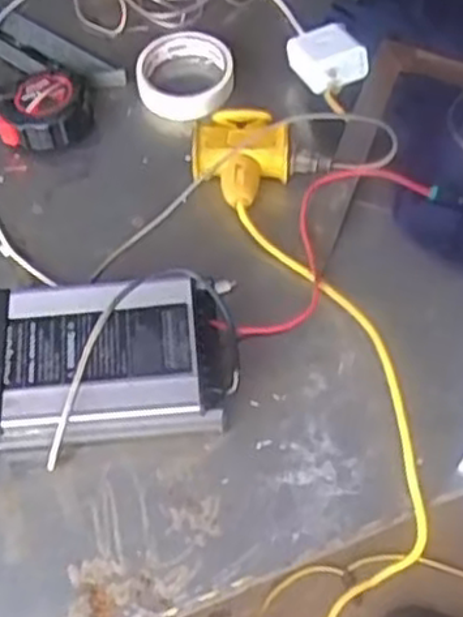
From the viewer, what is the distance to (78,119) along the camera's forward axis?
78.3cm

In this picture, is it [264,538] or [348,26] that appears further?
[348,26]

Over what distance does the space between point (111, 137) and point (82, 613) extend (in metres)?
0.414

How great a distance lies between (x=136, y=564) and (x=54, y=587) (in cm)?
5.6

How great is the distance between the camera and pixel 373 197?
2.442ft

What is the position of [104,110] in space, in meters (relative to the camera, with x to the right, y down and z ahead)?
(-0.120, -0.189, 0.823)

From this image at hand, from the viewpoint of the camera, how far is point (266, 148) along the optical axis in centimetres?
74.1

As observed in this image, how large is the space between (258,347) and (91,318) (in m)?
0.130

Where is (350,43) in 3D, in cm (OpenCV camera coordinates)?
(10.9, -24.2, 79.1)

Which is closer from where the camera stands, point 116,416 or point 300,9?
point 116,416

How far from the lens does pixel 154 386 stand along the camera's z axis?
2.041 feet

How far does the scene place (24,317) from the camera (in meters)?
0.649

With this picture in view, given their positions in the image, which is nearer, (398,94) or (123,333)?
(123,333)

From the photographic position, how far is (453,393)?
661mm

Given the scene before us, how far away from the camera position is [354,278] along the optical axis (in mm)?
706

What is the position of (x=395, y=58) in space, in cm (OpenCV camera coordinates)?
(15.3, -23.2, 80.6)

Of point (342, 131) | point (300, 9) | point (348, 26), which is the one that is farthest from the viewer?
point (300, 9)

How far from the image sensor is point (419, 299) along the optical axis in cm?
70.0

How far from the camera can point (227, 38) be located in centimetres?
86.2

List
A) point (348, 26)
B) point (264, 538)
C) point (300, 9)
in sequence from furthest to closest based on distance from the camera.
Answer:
point (300, 9) → point (348, 26) → point (264, 538)

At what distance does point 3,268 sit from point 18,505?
210 mm

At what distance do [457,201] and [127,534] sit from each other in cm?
37.0

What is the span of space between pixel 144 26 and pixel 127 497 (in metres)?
0.493
